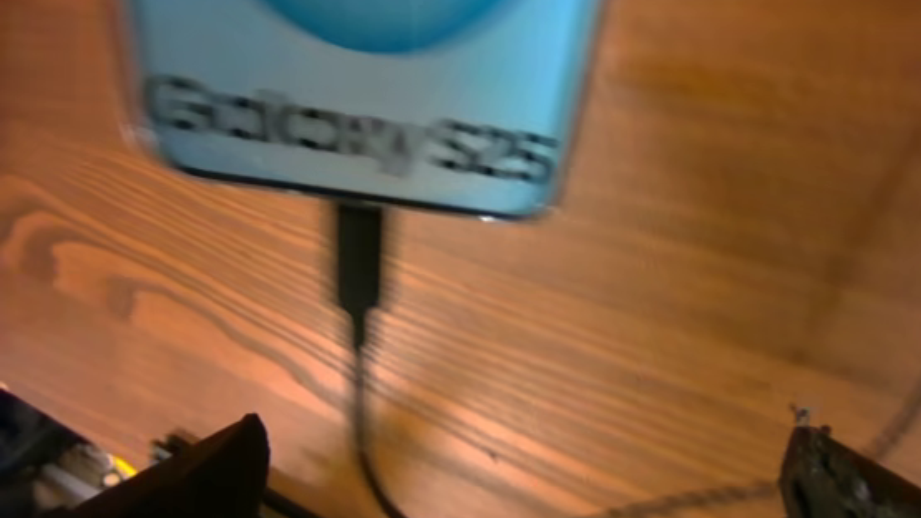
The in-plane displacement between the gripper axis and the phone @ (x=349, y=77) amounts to 1.1 inches left and 2.4 inches up.
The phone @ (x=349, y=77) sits 3.2 inches from the camera.
